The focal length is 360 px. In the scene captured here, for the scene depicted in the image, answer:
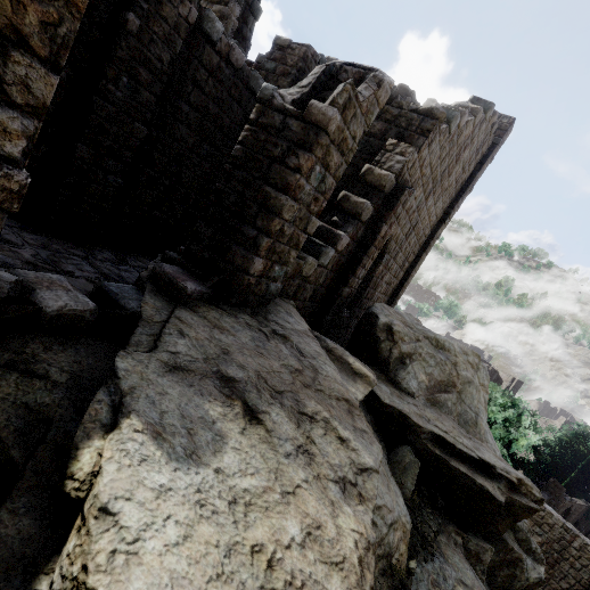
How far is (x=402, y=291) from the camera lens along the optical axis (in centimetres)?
1958

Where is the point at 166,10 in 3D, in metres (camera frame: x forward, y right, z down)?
(7.57, -2.65, -5.80)

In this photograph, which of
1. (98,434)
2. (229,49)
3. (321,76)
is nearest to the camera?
(98,434)

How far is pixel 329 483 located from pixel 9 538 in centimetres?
246

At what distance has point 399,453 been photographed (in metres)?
7.93

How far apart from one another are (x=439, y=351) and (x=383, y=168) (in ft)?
19.8

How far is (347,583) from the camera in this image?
244cm

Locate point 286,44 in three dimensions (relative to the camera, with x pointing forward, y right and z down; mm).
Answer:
(11843, -316, -7813)

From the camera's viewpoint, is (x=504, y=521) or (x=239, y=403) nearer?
(x=239, y=403)

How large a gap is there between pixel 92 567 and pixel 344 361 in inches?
237

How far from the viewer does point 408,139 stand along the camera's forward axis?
10.5 m

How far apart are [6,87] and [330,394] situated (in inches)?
167

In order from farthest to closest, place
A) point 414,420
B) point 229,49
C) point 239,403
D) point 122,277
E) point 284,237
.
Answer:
1. point 229,49
2. point 414,420
3. point 122,277
4. point 284,237
5. point 239,403

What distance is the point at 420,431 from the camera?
8.78 metres

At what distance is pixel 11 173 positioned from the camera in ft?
7.74

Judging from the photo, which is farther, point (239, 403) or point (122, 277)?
point (122, 277)

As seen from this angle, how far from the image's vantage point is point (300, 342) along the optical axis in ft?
19.2

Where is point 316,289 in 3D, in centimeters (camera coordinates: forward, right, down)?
(951, 51, -11)

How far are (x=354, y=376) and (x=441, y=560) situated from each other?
12.5 ft

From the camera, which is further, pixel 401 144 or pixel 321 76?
pixel 401 144

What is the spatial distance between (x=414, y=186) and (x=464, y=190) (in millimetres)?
7951

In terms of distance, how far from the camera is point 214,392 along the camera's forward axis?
3484mm

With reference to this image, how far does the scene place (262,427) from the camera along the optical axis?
3.42m
